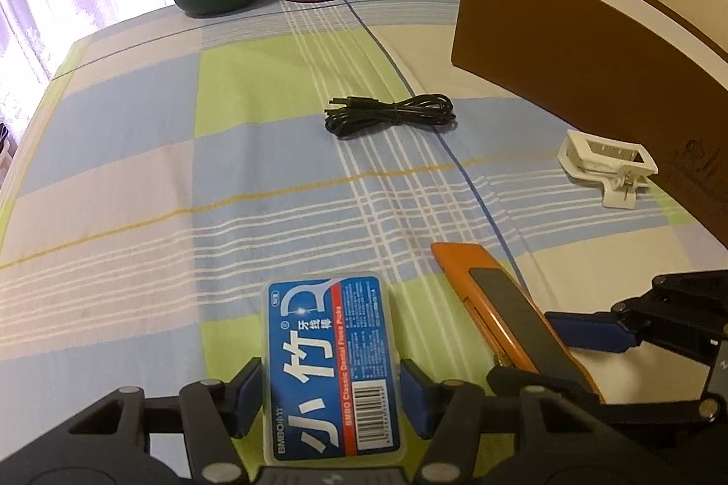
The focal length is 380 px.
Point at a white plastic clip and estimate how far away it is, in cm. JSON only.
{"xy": [608, 168], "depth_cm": 19.9}
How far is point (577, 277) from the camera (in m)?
0.190
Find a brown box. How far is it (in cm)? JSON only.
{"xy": [593, 78], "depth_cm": 20.4}
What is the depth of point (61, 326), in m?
0.181
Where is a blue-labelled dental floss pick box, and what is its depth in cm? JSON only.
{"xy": [333, 363], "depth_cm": 14.0}
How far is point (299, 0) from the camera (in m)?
0.367
